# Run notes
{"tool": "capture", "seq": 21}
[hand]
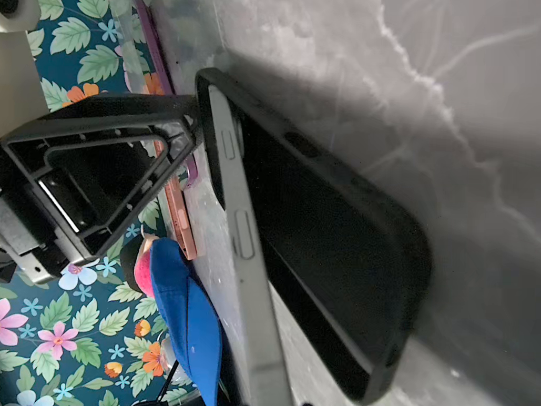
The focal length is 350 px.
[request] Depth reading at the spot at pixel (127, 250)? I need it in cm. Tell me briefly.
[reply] I'd say 64.9 cm.
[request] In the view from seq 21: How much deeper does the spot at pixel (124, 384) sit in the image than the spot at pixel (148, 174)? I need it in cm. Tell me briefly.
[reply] The spot at pixel (124, 384) is farther by 61.3 cm.
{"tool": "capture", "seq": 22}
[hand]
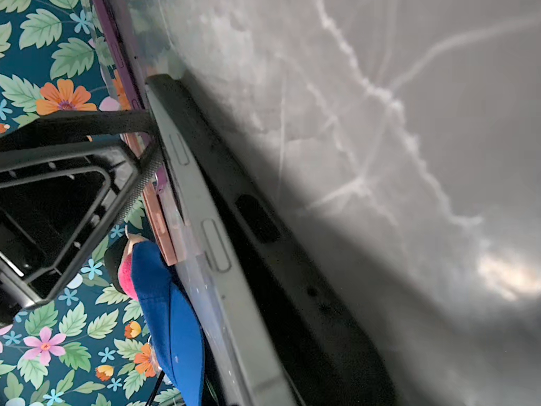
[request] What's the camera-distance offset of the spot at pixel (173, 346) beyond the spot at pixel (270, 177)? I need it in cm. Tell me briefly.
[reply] By about 29.7 cm.
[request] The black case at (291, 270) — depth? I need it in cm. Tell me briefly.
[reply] The black case at (291, 270) sits about 8.4 cm away.
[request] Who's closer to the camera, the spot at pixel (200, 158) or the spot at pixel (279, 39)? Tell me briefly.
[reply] That would be the spot at pixel (279, 39).
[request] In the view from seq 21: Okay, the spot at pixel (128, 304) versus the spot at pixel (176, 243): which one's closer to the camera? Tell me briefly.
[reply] The nearer one is the spot at pixel (176, 243).
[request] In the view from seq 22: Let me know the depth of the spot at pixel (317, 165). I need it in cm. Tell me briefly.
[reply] That's 7.0 cm.
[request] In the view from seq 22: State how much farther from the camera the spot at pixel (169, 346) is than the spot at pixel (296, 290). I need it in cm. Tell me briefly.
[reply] The spot at pixel (169, 346) sits 31.9 cm further back.
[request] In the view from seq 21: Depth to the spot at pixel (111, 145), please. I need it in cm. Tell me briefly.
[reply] It's 19.2 cm away.
